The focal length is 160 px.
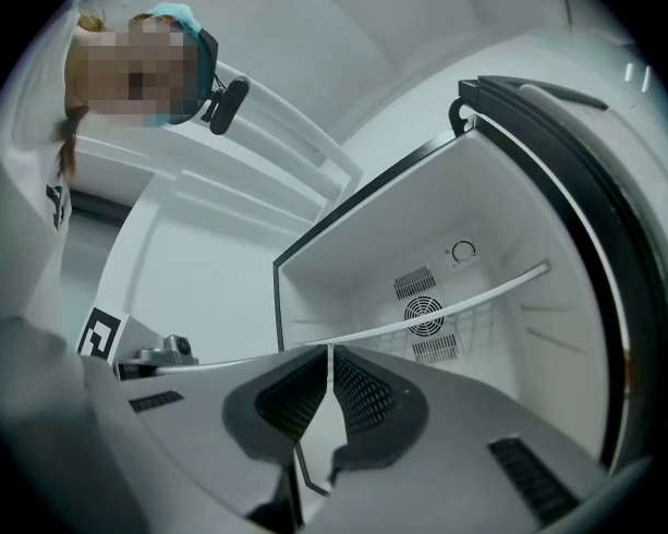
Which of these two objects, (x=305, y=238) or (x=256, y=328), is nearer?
(x=305, y=238)

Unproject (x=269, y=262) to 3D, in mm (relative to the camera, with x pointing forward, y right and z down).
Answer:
(840, -343, -26)

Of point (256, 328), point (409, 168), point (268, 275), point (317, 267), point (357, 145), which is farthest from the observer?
point (357, 145)

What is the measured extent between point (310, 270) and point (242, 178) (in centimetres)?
90.8

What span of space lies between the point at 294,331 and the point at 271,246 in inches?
27.92

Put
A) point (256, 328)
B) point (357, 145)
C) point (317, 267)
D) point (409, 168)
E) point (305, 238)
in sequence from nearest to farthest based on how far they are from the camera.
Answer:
point (409, 168), point (305, 238), point (317, 267), point (256, 328), point (357, 145)

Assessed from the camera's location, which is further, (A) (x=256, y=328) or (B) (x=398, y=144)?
(B) (x=398, y=144)

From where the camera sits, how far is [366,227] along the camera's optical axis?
0.245 m

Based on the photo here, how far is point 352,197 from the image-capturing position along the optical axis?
0.725 feet

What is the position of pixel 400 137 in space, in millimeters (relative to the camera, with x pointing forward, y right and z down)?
(819, 410, -797)

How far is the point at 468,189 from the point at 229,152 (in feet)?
3.820

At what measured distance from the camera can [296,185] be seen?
1.086 meters

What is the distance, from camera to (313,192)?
1.196m

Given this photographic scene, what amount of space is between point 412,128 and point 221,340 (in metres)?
1.465

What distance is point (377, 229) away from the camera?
0.254m

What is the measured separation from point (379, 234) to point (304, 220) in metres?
1.027

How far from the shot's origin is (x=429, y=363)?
280mm

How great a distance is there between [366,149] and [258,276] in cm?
109.2

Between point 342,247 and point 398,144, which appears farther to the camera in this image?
point 398,144

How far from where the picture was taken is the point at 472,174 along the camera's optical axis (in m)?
0.158

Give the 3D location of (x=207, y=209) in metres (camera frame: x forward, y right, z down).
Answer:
(0.684, -0.637, -0.290)

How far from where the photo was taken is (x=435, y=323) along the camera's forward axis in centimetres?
28.6

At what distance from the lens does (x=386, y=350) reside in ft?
1.134
